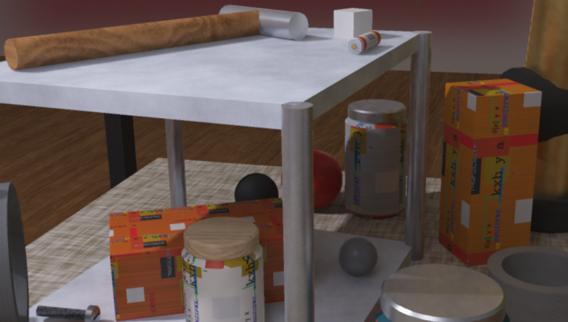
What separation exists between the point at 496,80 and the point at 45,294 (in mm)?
537

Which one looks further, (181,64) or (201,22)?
(201,22)

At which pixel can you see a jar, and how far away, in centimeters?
[223,271], 63.3 centimeters

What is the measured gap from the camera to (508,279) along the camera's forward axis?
702 mm

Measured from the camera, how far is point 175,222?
2.470ft

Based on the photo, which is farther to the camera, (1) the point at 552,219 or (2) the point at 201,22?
(1) the point at 552,219

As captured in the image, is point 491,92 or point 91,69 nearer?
point 91,69

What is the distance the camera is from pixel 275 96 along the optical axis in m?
0.514

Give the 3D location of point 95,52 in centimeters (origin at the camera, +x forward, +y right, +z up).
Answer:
(65.4, -16.0, 9.2)

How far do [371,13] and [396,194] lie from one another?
289 millimetres

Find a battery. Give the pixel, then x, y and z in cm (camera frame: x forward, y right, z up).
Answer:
[364,42], at (66.5, 6.9, 10.2)

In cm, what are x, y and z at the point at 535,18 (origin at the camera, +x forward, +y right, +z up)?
(88.6, 29.0, 16.4)

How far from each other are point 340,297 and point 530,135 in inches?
10.53

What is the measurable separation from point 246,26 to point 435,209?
39.2 cm

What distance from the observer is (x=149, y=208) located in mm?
1026

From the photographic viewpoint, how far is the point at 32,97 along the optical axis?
0.574 metres

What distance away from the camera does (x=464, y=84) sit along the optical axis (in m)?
0.835

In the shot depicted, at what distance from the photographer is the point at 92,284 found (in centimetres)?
77.5

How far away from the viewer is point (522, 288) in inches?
26.96

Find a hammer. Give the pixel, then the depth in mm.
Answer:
(153,36), 688 mm

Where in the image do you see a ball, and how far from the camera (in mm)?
(358, 257), 760 mm
